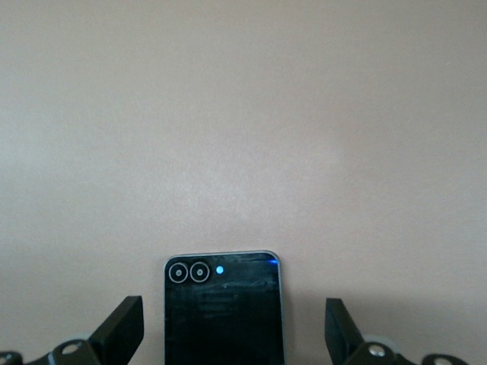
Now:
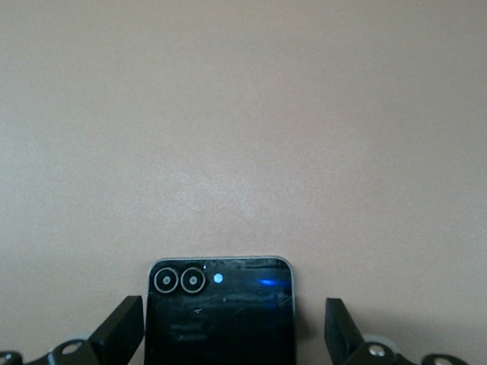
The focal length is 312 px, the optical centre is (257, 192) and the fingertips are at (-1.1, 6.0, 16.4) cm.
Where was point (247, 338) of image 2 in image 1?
[244, 316]
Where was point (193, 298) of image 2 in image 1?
[200, 286]
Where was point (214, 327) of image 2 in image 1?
[217, 309]
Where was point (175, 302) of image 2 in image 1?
[186, 290]
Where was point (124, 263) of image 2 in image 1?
[143, 259]
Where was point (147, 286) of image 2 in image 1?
[163, 278]
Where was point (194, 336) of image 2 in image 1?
[203, 316]
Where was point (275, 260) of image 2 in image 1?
[265, 254]
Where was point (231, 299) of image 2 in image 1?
[231, 286]
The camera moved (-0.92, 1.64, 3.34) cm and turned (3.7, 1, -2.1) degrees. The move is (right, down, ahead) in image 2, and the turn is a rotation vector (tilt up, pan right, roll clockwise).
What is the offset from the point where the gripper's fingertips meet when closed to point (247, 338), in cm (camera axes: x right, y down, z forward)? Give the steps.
Same point in image 1: (244, 316)
Lens distortion: small
Without the rotation = (244, 316) rotated by (-3.7, -1, 2.1) degrees = (233, 339)
Shift in x = 233 - 247 = -14 px
Pixels from centre = 233 - 257 = -24 px
Depth = (focal length · move right - pixels from centre · move ahead) / shift = (312 · (-0.92) - (-24) · 3.34) / (-14) = (-287.04 - (-80.16)) / (-14) = -206.88 / (-14) = 14.8 cm
Right of the camera = (x - centre x) · depth / focal length = (247 - 257) · 14.8 / 312 = -0.5 cm
Down from the camera = (y - centre y) · depth / focal length = (338 - 192) · 14.8 / 312 = 6.9 cm
From the fingertips = (right, down, depth) - fingertips = (-0.5, 6.9, 14.8) - (-1.1, 6.0, 16.4) = (0.6, 0.9, -1.6) cm
Between the fingers? yes
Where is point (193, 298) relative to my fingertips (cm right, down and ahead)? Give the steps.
Same point in image 1: (200, 286)
Lens distortion: small
Without the rotation = (200, 286) rotated by (-3.7, -1, 2.1) degrees = (189, 306)
Shift in y = 306 - 298 = 8 px, too small to triangulate
Depth by eye ≈ 15.3 cm
Right of the camera = (x - centre x) · depth / focal length = (193 - 257) · 15.3 / 312 = -3.1 cm
Down from the camera = (y - centre y) · depth / focal length = (298 - 192) · 15.3 / 312 = 5.2 cm
From the fingertips = (right, down, depth) - fingertips = (-3.1, 5.2, 15.3) - (-1.1, 6.0, 16.4) = (-2.0, -0.8, -1.1) cm
Between the fingers? maybe
